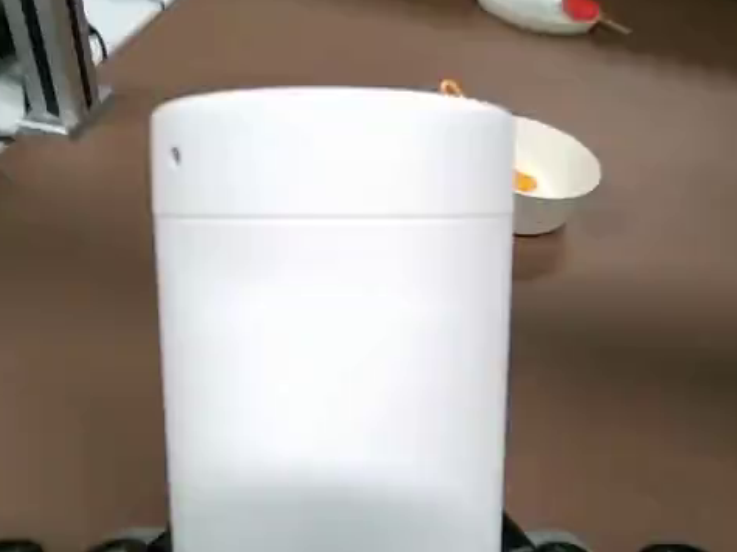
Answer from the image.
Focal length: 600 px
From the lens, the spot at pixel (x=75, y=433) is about 29.7 centimeters away.
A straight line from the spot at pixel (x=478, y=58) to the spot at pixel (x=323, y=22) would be 19.2 centimeters long.
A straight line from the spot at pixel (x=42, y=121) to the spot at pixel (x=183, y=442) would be 48.1 centimeters long.
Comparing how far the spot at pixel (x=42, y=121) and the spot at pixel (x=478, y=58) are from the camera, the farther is the spot at pixel (x=478, y=58).
